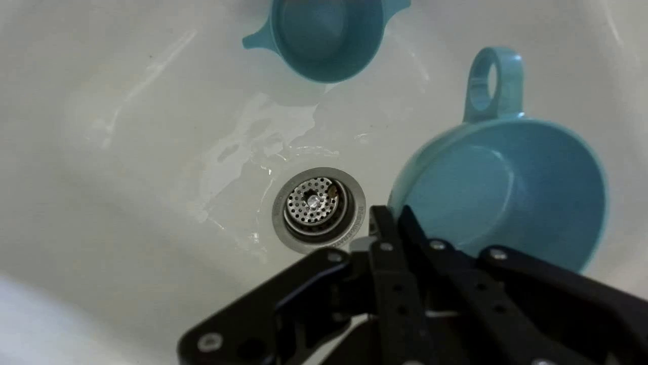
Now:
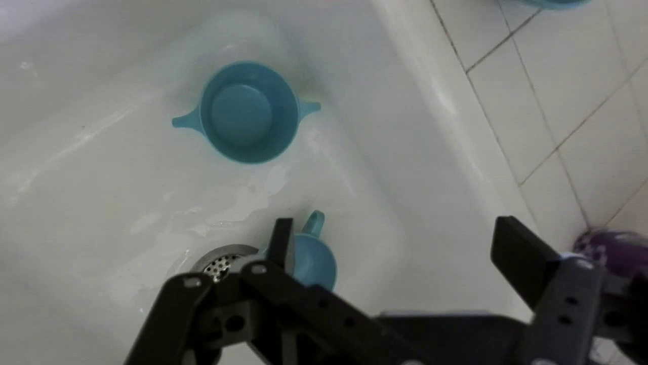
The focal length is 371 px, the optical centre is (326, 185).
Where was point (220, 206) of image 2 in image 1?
[300, 129]
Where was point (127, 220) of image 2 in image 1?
[211, 151]
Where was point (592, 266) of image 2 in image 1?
on the gripper
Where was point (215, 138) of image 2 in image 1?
[290, 55]
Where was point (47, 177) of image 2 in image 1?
[129, 114]
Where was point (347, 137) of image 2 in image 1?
[437, 35]
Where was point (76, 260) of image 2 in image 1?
[172, 192]
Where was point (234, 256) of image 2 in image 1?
[318, 179]
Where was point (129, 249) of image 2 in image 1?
[218, 179]
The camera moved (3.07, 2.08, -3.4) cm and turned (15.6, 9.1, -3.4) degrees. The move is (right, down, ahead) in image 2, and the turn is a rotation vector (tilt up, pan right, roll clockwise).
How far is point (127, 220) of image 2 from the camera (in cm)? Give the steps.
In image 1: (211, 151)
Lens distortion: small
With the camera's turn undone = (211, 151) rotated by (-15.6, -9.1, 3.4) degrees = (140, 245)
Parallax in y = 245 - 220 = 25 px
Pixels from centre = 245 - 185 = 60 px
Depth = (focal length * move down - pixels from centre * move ahead) / parallax = (371 * 2.08 - 60 * (-3.4)) / 25 = (771.68 - (-204)) / 25 = 975.68 / 25 = 39.0 cm
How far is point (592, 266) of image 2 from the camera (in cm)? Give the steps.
In image 1: it moves with the camera, so can't triangulate
Depth ~ 11.4 cm
